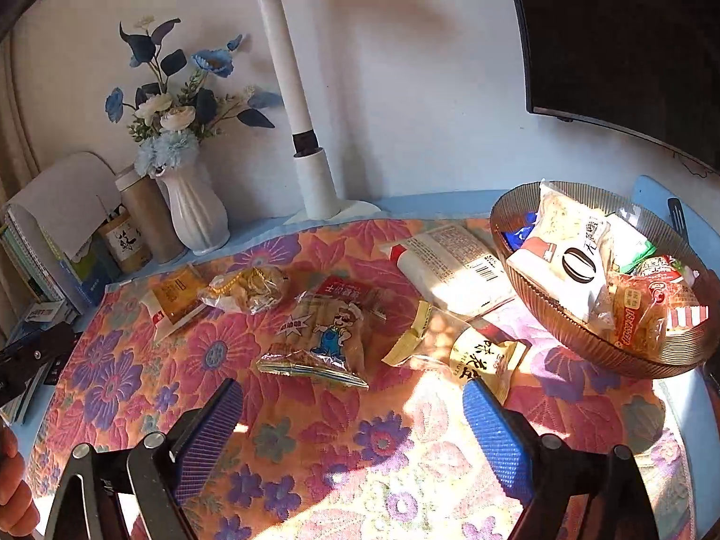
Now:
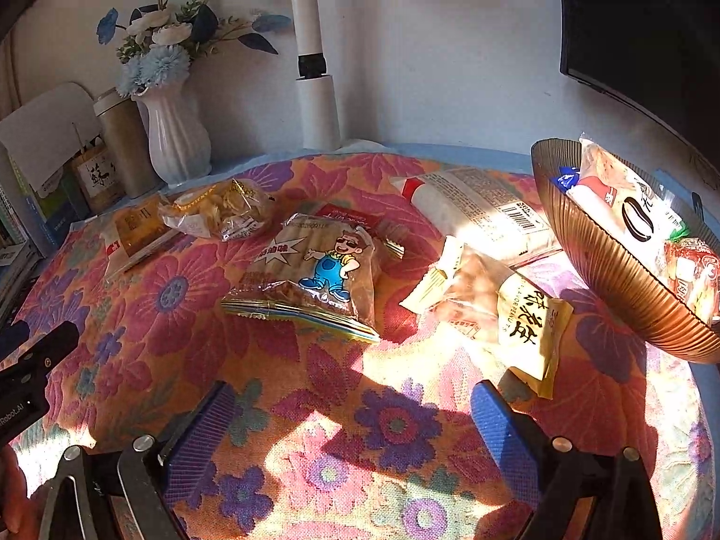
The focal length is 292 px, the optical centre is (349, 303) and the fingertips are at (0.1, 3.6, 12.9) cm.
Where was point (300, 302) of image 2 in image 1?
[312, 363]
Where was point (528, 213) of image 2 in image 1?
[494, 265]
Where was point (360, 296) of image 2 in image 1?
[353, 357]
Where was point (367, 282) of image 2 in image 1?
[357, 346]
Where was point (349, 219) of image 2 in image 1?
[346, 290]
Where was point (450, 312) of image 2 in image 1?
[417, 364]
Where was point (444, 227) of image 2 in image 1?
[422, 288]
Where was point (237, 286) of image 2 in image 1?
[267, 353]
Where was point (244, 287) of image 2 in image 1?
[273, 354]
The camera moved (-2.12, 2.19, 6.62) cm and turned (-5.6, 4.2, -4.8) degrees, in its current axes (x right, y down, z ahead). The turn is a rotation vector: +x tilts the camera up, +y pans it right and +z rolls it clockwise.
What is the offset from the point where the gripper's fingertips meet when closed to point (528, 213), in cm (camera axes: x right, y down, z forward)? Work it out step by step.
In image 1: (494, 265)
Lens distortion: too large to triangulate
Depth by eye ≈ 19.9 cm
Right of the camera ≈ 14.8 cm
Down from the camera ≈ -7.4 cm
From the fingertips = (right, down, depth) − fingertips = (14.8, -7.4, 19.9) − (0.1, 3.6, 12.9) = (14.7, -11.0, 7.0) cm
If I closed now, would that point be between the fingertips? no
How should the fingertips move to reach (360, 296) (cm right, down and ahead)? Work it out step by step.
In image 1: (353, 357)
Lens distortion: small
Corrected for the turn = (353, 357) rotated by (5.6, -4.2, 4.8) degrees = (328, 327)
Parallax in x = 328 − 360 = -32 px
Pixels from centre = 328 − 349 = -21 px
Depth = (focal length × move right − pixels from centre × move ahead) ÷ parallax = (292 × (-2.12) − (-21) × 6.62) ÷ (-32) = (-619.04 − (-139.02)) ÷ (-32) = -480.02 ÷ (-32) = 15.0 cm
Right of the camera = (x − centre x) × depth ÷ focal length = (360 − 349) × 15.0 ÷ 292 = 0.6 cm
Down from the camera = (y − centre y) × depth ÷ focal length = (296 − 303) × 15.0 ÷ 292 = -0.4 cm
From the fingertips = (right, down, depth) − fingertips = (0.6, -0.4, 15.0) − (0.1, 3.6, 12.9) = (0.5, -4.0, 2.1) cm
If I closed now, would that point be between the fingertips? no
